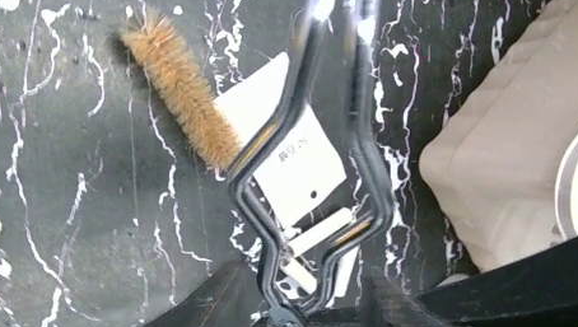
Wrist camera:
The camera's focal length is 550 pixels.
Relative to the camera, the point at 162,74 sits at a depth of 11.3 inches.
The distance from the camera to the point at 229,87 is 13.0 inches.
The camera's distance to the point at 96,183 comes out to 11.6 inches.
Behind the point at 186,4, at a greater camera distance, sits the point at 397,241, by 4.1 inches.
